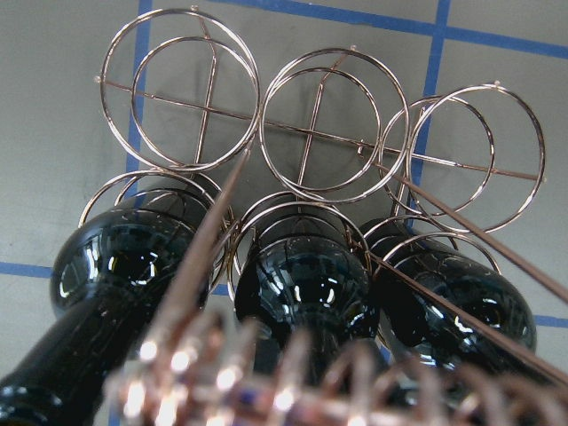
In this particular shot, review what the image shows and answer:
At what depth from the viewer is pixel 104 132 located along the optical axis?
32.8 cm

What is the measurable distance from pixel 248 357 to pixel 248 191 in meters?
0.214

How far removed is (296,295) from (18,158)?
277 millimetres

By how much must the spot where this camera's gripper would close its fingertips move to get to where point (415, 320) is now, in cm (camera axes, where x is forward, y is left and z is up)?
(4.6, -5.3, 0.5)

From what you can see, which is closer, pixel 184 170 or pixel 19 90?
pixel 184 170

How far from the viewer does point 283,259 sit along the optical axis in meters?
0.193

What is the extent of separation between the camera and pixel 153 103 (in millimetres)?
326

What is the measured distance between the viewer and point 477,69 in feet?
1.103

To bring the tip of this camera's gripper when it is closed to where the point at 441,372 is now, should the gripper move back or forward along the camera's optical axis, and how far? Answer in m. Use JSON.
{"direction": "forward", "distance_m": 0.033}

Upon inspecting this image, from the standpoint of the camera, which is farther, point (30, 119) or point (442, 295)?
point (30, 119)

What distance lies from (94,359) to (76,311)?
0.028m

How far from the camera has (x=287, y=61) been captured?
1.071 feet

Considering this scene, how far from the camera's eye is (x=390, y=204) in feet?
1.152

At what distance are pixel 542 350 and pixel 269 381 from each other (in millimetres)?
372

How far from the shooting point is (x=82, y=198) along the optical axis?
1.106 ft

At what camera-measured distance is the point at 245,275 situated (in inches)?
8.09

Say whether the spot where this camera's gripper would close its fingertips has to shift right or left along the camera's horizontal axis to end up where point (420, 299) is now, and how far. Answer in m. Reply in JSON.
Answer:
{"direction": "right", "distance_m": 0.056}

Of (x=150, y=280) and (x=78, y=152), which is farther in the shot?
(x=78, y=152)

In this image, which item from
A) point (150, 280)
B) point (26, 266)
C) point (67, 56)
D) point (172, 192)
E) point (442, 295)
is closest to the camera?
point (150, 280)

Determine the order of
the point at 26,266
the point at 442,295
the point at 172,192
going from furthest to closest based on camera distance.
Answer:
1. the point at 26,266
2. the point at 172,192
3. the point at 442,295

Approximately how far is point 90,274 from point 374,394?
123mm

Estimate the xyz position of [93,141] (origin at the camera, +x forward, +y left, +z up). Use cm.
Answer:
(32.9, 15.3, 5.9)

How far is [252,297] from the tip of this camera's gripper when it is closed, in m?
0.047

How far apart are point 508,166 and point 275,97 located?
0.684ft

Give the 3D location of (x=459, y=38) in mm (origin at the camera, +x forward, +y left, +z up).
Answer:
(330, -140, 142)

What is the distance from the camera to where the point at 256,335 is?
0.179 meters

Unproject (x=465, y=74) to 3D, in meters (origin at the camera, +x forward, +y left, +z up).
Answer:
(0.336, -0.147, 0.115)
